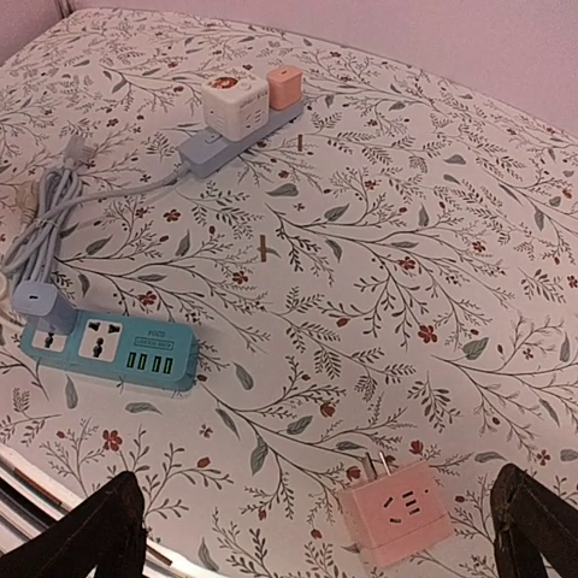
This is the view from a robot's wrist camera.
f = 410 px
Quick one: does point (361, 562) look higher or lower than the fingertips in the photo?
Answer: lower
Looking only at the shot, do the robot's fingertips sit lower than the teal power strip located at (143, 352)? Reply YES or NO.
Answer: YES
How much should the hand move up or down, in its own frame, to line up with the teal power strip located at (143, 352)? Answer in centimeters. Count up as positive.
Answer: -8.6
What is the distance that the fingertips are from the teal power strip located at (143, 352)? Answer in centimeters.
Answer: 24.8
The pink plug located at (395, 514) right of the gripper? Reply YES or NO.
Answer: YES
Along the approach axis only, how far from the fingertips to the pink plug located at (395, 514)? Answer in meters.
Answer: 0.089
